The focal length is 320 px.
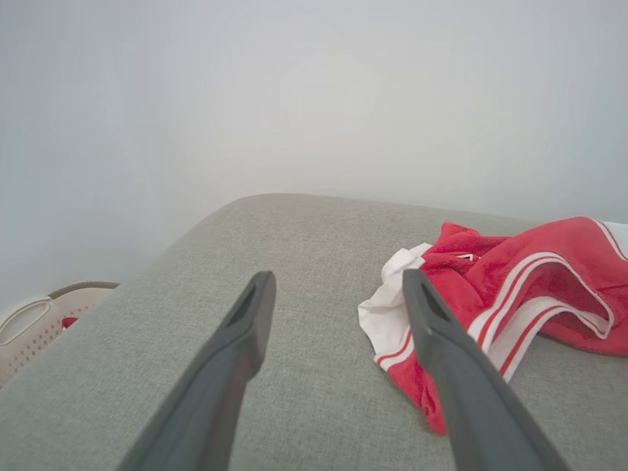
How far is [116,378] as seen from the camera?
253 millimetres

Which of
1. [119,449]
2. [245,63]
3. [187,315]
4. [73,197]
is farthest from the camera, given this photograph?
[73,197]

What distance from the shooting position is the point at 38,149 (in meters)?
0.596

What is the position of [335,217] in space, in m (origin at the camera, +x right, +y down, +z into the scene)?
(0.027, -0.022, 0.395)

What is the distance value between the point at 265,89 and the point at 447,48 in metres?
0.297

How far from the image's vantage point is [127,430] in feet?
0.720

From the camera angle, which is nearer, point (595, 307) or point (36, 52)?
point (595, 307)

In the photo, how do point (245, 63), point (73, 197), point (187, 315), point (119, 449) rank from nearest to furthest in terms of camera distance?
point (119, 449)
point (187, 315)
point (245, 63)
point (73, 197)

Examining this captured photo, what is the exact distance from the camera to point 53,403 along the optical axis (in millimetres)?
244

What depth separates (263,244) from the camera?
364 mm

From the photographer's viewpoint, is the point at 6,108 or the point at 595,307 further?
the point at 6,108

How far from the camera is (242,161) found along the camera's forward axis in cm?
64.5

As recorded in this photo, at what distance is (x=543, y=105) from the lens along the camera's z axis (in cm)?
45.3

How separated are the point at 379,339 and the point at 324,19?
460mm

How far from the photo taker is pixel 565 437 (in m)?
0.175

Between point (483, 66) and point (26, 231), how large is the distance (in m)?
0.817

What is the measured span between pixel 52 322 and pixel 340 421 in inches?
27.56

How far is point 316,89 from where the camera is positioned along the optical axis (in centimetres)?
53.0

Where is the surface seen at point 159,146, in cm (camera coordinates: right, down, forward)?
(-31.2, -18.0, 67.5)

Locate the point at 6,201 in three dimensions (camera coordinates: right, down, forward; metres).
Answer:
(-0.516, -0.058, 0.565)

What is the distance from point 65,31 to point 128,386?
658 mm

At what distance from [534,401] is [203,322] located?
25.2 centimetres

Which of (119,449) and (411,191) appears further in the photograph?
(411,191)
